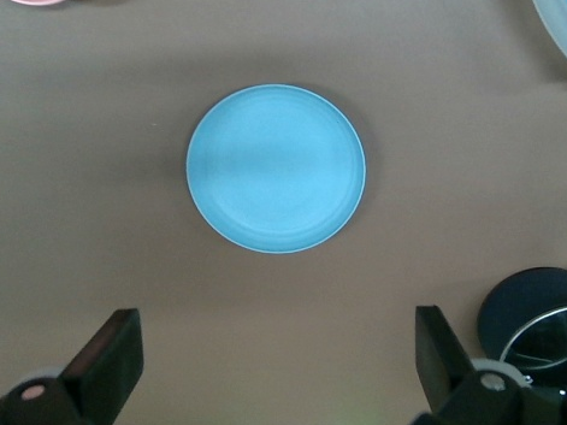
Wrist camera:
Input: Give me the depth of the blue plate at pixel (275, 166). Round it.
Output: 54cm.
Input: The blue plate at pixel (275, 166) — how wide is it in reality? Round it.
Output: 20cm.
